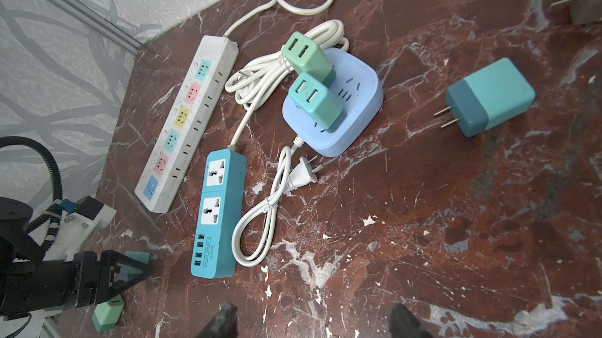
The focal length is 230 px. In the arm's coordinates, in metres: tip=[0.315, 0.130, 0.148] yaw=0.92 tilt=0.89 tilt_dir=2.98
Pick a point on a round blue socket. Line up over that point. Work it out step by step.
Round blue socket: pixel (359, 120)
Going straight down, the gripper lands at: (384, 282)
Offset right in the image ≈ -0.006 m
Offset up in the image ≈ 0.148 m
Image right, in the arm's axes = (cos(yaw), sin(yaw)) = (cos(0.92), sin(0.92)) = (0.606, 0.796)
Image up, in the arm's axes = (-sin(yaw), cos(yaw)) = (-0.796, 0.606)
Move = offset right × image right + offset up × image up = -0.006 × (0.606, 0.796) + 0.148 × (-0.796, 0.606) = (-0.121, 0.085) m
Target = tip + move = (0.315, 0.130) + (-0.121, 0.085) = (0.194, 0.215) m
Distance to move = √((-0.121)² + 0.085²) = 0.148 m
Lined up already (within 0.02 m)? 0.148 ≥ 0.02, so no
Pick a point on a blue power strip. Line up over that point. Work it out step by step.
Blue power strip: pixel (218, 210)
Going straight down, the gripper lands at: (384, 282)
Offset right in the image ≈ -0.197 m
Offset up in the image ≈ 0.077 m
Image right, in the arm's axes = (cos(yaw), sin(yaw)) = (cos(0.92), sin(0.92)) = (0.606, 0.796)
Image up, in the arm's axes = (-sin(yaw), cos(yaw)) = (-0.796, 0.606)
Move = offset right × image right + offset up × image up = -0.197 × (0.606, 0.796) + 0.077 × (-0.796, 0.606) = (-0.181, -0.110) m
Target = tip + move = (0.315, 0.130) + (-0.181, -0.110) = (0.134, 0.020) m
Distance to move = √((-0.181)² + (-0.110)²) = 0.212 m
Lined up already (within 0.02 m)? 0.212 ≥ 0.02, so no
